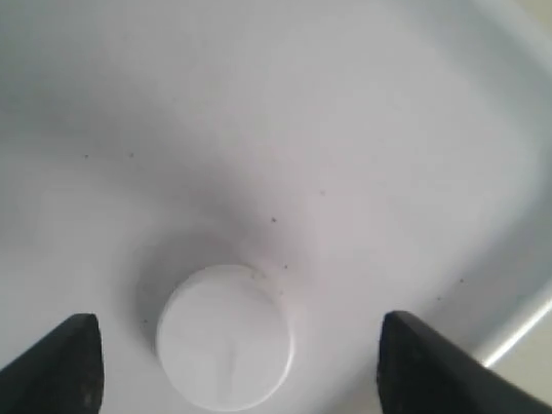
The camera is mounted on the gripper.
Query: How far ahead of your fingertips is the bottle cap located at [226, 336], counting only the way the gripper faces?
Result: Roughly 0.031 m.
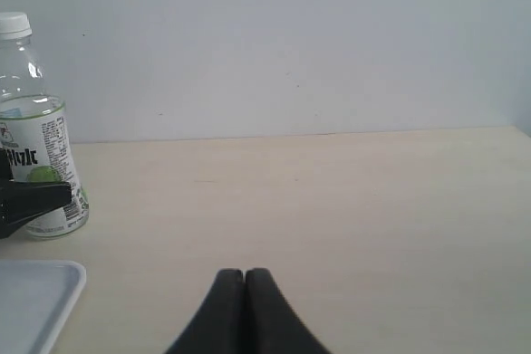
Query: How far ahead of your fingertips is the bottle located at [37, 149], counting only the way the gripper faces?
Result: Roughly 0.301 m.
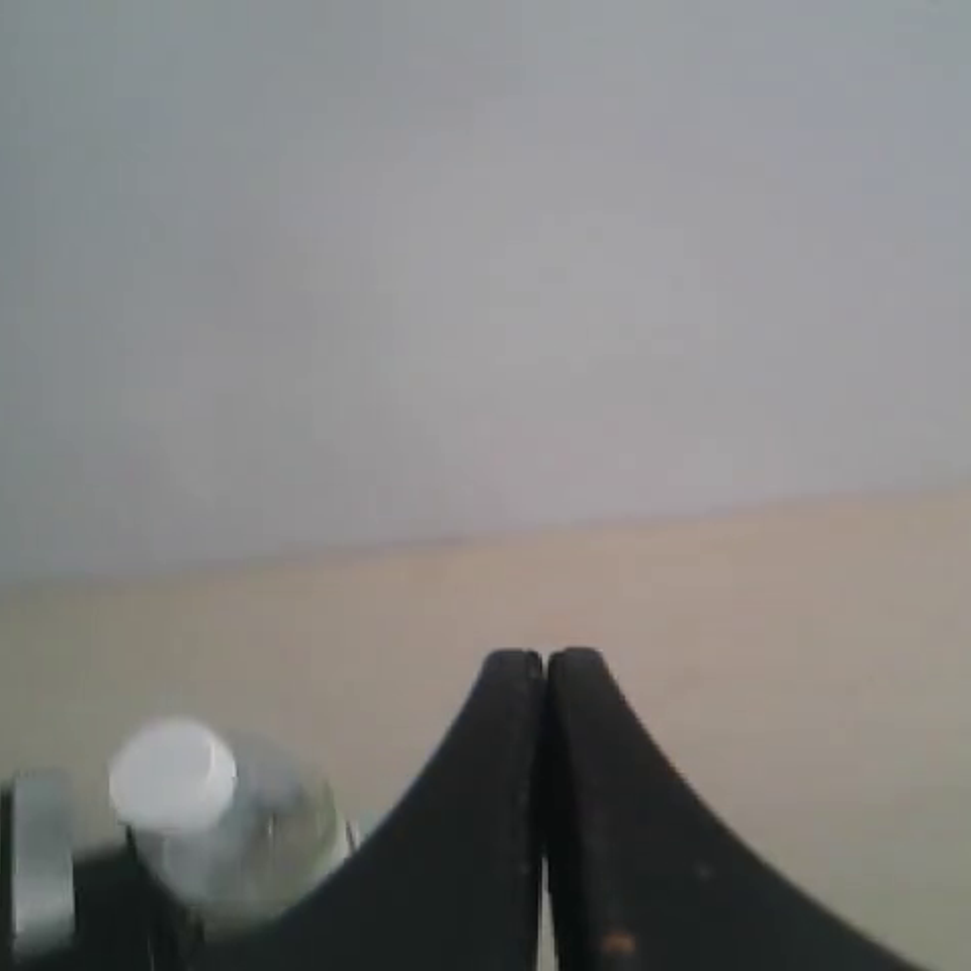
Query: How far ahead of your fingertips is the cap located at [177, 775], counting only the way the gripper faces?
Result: Roughly 0.183 m.
